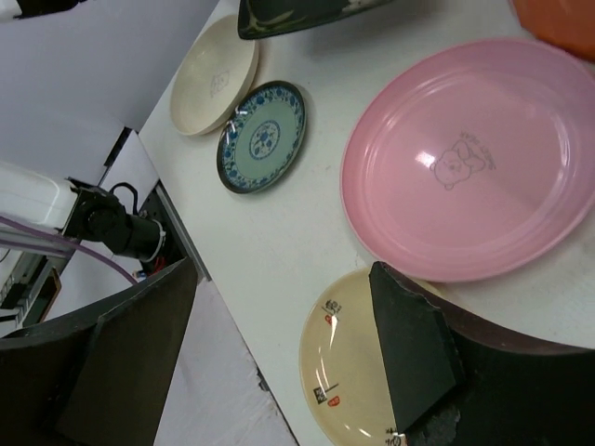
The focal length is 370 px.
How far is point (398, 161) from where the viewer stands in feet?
1.110

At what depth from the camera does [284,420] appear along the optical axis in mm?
348

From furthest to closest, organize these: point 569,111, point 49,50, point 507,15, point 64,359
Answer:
point 49,50
point 507,15
point 569,111
point 64,359

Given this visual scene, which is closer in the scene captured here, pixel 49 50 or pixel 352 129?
pixel 352 129

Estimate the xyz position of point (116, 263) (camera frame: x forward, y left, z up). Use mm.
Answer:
(636, 318, -61)

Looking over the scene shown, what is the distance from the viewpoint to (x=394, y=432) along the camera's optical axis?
27.5cm

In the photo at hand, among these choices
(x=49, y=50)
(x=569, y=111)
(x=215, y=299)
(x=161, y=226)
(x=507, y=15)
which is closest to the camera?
(x=569, y=111)

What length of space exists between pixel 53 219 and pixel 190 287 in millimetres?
384

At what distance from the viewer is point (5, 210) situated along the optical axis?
0.400 meters

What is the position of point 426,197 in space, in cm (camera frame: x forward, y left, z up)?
(31.3, -11.1, 2.7)

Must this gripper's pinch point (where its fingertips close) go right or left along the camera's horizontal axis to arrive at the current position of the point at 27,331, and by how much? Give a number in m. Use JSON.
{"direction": "left", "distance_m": 0.051}

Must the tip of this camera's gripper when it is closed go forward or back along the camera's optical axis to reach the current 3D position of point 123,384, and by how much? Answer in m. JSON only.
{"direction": "back", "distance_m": 0.062}

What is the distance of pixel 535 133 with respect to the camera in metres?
0.270

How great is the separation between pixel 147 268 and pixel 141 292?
0.484 m

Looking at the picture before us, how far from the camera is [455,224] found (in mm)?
293

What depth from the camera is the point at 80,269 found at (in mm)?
745

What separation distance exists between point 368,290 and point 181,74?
0.504 metres

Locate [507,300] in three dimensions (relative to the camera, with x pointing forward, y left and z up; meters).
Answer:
(0.257, -0.149, -0.051)

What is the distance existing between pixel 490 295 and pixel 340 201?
16.3cm

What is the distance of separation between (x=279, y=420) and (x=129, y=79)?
66.2 cm

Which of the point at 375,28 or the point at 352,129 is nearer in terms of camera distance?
the point at 352,129

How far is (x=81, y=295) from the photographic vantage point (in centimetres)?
70.9

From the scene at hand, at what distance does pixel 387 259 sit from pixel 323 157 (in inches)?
5.98

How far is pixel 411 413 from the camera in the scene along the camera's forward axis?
0.100 m

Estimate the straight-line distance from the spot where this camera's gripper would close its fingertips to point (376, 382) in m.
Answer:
0.196

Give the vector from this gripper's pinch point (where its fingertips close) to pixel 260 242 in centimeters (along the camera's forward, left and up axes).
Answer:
(28.0, 3.7, 0.1)
